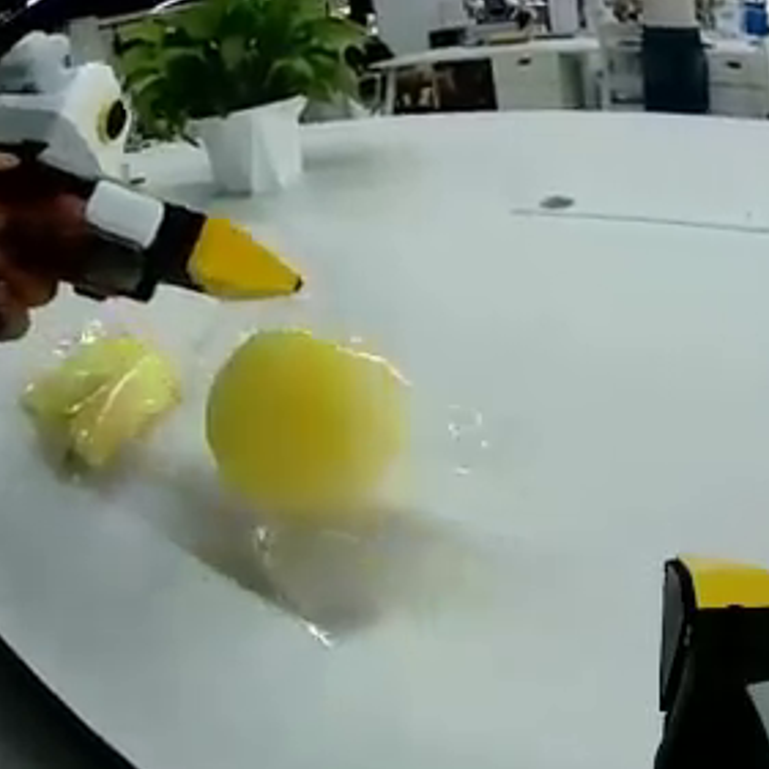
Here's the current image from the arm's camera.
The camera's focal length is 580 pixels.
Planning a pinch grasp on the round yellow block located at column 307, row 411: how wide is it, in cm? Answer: 8.7 cm
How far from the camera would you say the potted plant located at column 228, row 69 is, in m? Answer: 0.677 m
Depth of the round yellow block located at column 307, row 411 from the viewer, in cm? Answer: 23.6 cm
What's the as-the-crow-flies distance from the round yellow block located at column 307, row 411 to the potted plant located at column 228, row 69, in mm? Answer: 575 mm
